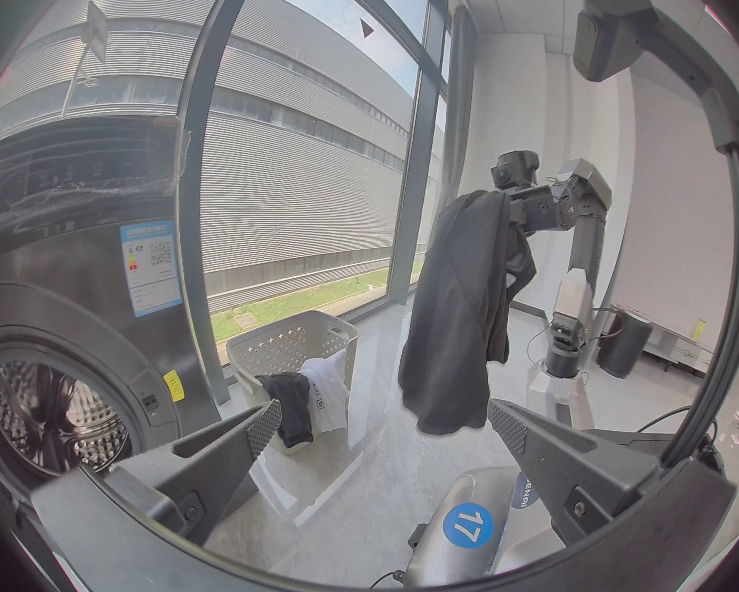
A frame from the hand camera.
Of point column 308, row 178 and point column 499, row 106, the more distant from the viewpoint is point column 499, row 106.
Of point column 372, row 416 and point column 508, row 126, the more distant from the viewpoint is point column 508, row 126.
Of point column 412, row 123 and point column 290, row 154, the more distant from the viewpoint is point column 412, row 123.
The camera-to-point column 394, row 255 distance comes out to 1.6 m.
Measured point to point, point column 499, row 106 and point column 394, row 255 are 1.7 m apart.
